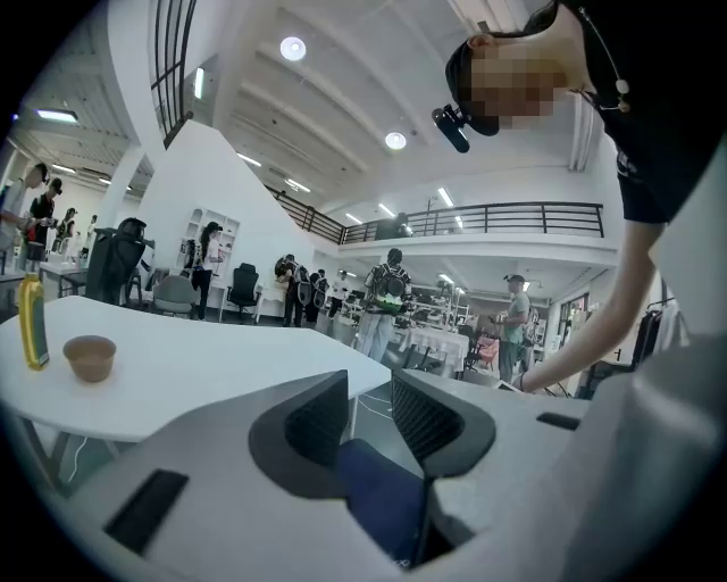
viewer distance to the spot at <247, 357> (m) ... 0.41
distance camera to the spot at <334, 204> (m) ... 5.58
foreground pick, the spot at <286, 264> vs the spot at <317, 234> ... spot at <286, 264>
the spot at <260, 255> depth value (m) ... 3.05
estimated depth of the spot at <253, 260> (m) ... 2.96
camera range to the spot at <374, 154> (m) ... 4.19
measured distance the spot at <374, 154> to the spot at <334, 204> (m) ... 2.14
